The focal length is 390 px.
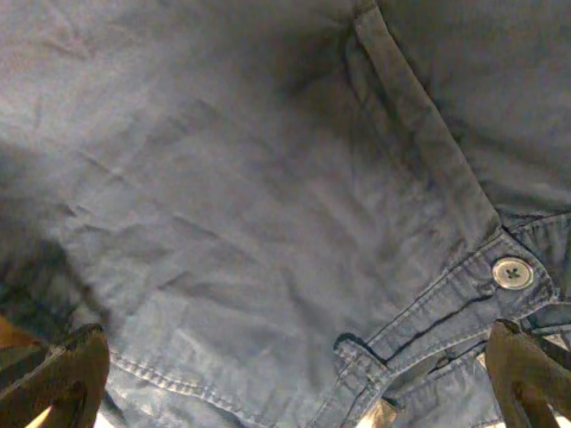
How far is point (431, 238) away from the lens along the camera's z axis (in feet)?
0.696

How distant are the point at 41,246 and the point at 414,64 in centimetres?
24.4

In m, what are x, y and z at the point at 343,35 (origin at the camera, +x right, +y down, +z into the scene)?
(0.033, -0.101, 0.217)

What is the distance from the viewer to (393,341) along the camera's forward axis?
0.227 m

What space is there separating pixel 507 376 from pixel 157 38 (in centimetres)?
23.0

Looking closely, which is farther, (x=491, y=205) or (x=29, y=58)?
(x=29, y=58)

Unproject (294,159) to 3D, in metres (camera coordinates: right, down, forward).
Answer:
(0.005, -0.031, 0.223)

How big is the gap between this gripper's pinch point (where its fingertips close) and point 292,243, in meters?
0.133

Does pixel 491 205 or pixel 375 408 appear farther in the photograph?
pixel 375 408

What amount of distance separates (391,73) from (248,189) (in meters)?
0.106

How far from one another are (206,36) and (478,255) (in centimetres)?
19.5

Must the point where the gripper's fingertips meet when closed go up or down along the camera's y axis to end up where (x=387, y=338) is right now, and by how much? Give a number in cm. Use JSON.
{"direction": "down", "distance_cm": 3.9}

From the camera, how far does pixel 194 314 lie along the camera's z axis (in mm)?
232

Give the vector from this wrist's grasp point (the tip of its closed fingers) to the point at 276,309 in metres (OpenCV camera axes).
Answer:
(-0.007, 0.022, 0.135)

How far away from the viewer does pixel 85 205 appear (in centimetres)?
23.1

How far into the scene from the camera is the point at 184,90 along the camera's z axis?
0.734 ft

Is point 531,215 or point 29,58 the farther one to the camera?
point 29,58

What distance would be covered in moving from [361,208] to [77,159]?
16.8 cm

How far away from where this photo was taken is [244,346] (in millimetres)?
231

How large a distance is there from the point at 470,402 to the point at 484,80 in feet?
0.598

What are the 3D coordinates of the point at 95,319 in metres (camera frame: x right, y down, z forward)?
(-0.114, 0.063, 0.234)

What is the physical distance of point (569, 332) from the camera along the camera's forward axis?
0.191 meters

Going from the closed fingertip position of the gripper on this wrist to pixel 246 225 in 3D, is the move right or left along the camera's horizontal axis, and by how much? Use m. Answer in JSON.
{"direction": "left", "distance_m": 0.024}

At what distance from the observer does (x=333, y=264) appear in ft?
0.742

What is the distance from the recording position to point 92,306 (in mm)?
234
